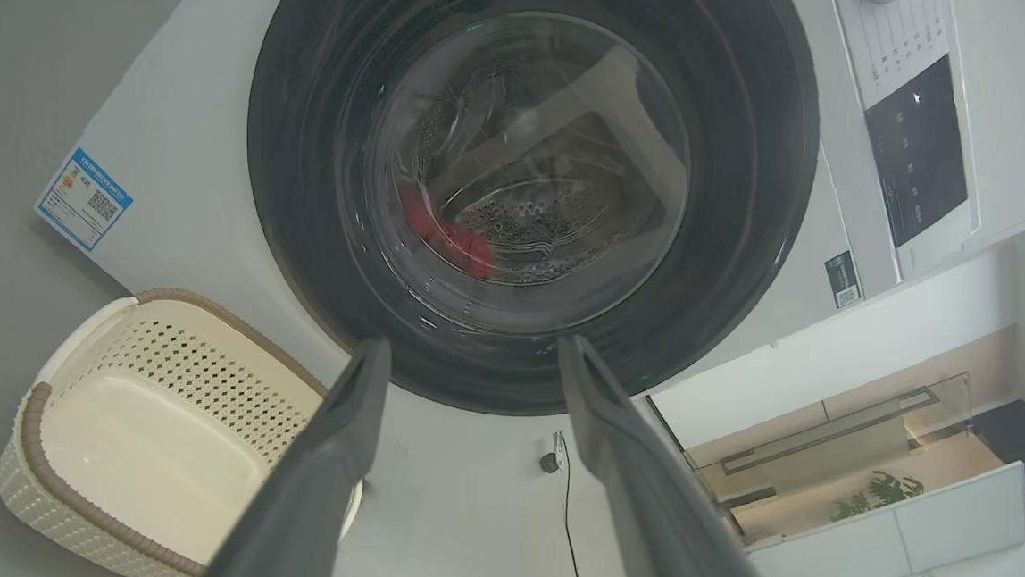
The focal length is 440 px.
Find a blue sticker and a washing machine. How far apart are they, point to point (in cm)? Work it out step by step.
Blue sticker: at (83, 204), depth ~ 40.7 cm
Washing machine: at (476, 157), depth ~ 40.6 cm
Offset across the image ~ 38.3 cm
Depth offset = 40.7 - 40.6 = 0.1 cm
Total distance = sqrt(offset across the image**2 + depth offset**2) = sqrt(38.3**2 + 0.1**2) = 38.3 cm
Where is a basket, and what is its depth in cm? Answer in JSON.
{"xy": [170, 403], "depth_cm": 46.7}
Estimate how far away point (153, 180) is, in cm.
38.9
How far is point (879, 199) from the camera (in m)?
0.34
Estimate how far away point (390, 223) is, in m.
0.43
